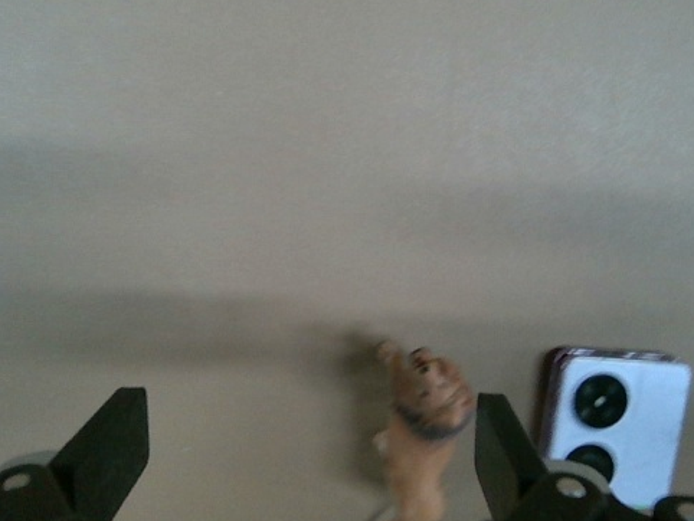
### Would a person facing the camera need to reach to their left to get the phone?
yes

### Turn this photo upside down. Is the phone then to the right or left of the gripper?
left

